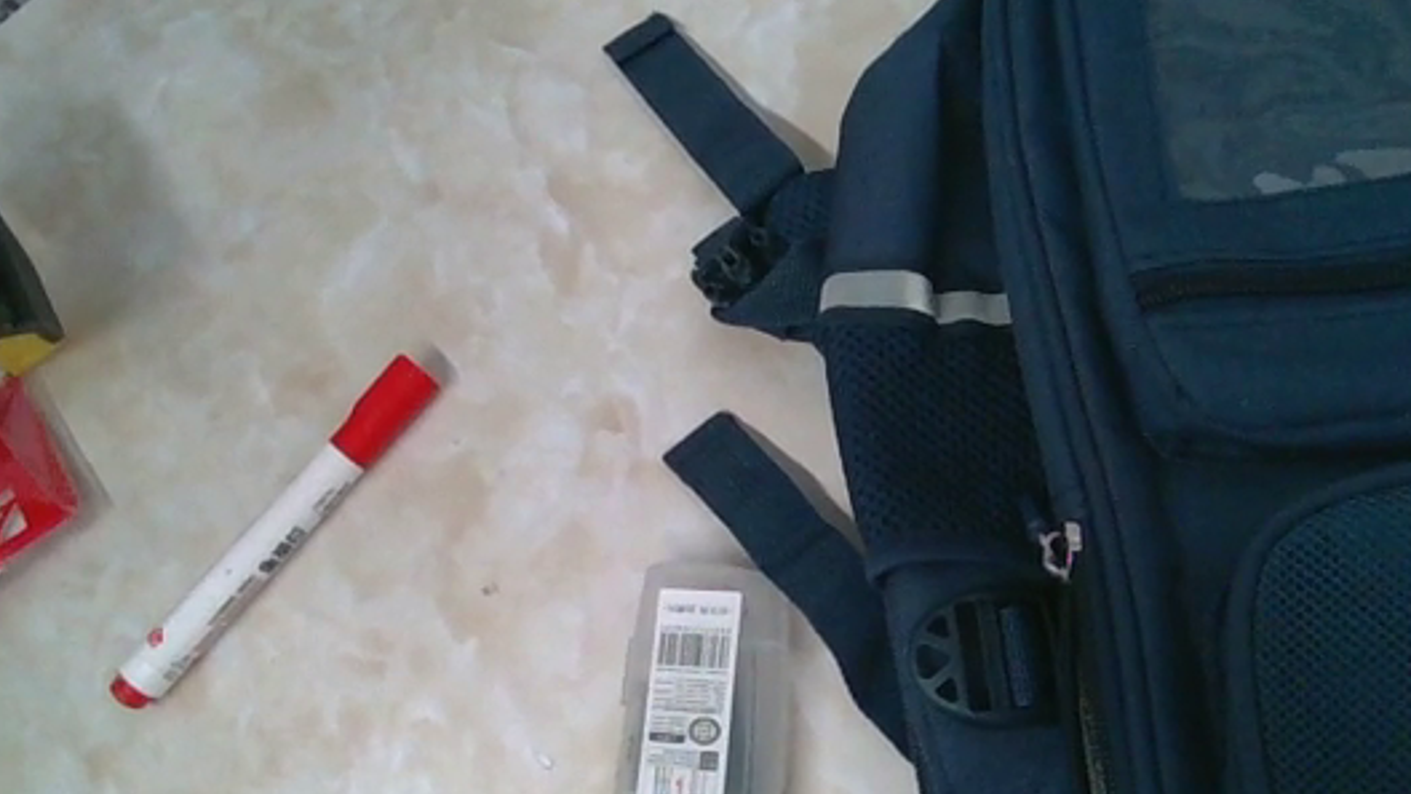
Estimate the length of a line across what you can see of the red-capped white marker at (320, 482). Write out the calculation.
Actual size ≈ 15.5 cm
Opposite edges: (121, 704), (438, 352)
Size in pixels = sqrt((438 - 121)^2 + (704 - 352)^2) = 474 px
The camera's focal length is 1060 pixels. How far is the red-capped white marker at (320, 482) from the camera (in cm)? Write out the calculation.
Distance = focal length * actual size / size in pixels = 1060 * 15.5 / 474 = 34.7 cm
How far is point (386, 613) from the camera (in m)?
0.338
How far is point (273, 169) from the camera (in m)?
0.410
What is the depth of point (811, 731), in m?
0.298
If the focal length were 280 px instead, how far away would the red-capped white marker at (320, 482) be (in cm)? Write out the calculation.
Distance = focal length * actual size / size in pixels = 280 * 15.5 / 474 = 9.2 cm
